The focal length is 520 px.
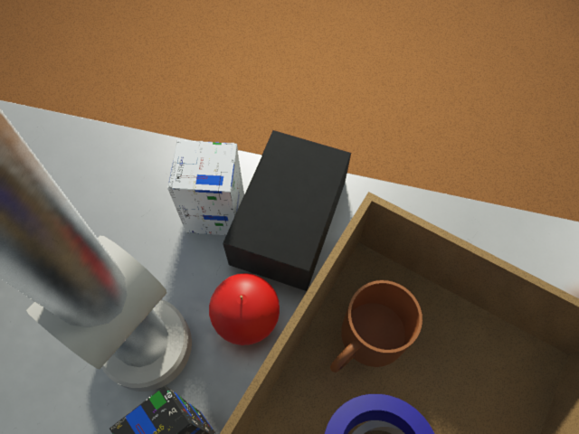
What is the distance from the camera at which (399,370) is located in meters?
0.616

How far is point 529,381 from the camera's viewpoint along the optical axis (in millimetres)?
611

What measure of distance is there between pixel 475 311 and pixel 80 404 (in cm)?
48.2

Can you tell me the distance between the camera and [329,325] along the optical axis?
2.099 ft

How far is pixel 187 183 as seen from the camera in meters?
0.591

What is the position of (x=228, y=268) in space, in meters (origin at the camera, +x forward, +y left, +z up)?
(0.675, 0.079, -0.066)

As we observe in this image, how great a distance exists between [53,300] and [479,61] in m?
1.592

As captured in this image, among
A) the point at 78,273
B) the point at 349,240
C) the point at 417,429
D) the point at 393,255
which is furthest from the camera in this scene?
the point at 393,255

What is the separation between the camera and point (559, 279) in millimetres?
670

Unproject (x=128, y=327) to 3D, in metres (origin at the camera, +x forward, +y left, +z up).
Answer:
(0.451, 0.138, -0.095)

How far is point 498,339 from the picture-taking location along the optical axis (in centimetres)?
63.3

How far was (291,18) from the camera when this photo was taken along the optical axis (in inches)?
67.64

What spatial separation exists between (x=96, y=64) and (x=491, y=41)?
125.2 centimetres

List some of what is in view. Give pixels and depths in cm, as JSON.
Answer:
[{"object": "box", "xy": [287, 210], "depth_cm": 63.1}, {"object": "mug", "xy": [379, 325], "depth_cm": 63.6}]

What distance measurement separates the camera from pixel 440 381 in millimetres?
611

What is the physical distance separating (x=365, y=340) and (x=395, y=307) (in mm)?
53

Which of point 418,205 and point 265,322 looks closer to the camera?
point 265,322

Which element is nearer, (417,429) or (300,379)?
(417,429)
